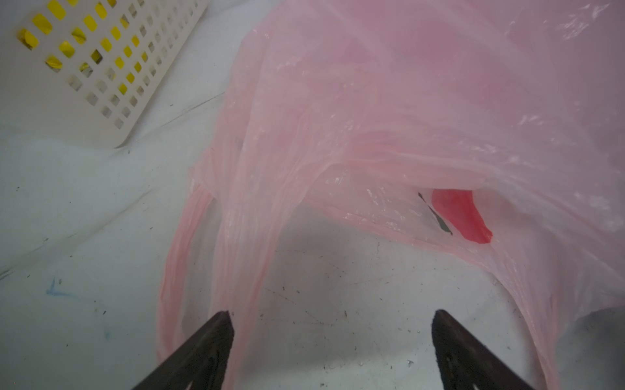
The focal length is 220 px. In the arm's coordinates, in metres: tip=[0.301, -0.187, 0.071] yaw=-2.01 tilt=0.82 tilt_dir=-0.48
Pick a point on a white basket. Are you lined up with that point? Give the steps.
White basket: pixel (70, 102)
Going straight down, the gripper lands at: (319, 306)
Error right in the image ≈ -0.162 m
Error up in the image ≈ 0.117 m
Image right, in the arm's axes = (cos(yaw), sin(yaw)) = (cos(-2.01), sin(-2.01)) = (-0.425, -0.905)
Image up, in the arm's axes = (-sin(yaw), cos(yaw)) = (0.905, -0.425)
Move = error right × image right + error up × image up = -0.162 × (-0.425, -0.905) + 0.117 × (0.905, -0.425) = (0.175, 0.097) m
Target = tip + move = (0.301, -0.187) + (0.175, 0.097) = (0.476, -0.090) m
Length of the move = √(0.175² + 0.097²) = 0.200 m
Lined up (within 0.02 m)? 0.200 ≥ 0.02, so no
